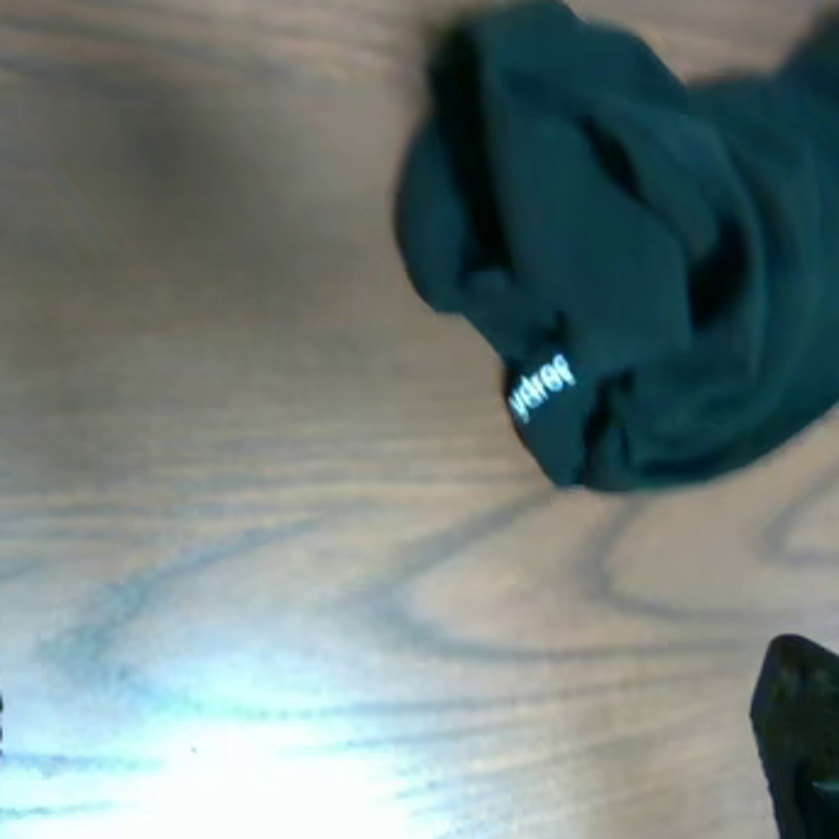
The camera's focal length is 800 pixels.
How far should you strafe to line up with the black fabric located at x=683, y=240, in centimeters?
10.9 cm right to line up with the black fabric located at x=683, y=240.
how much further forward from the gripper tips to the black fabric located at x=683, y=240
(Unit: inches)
7.6 in ahead.
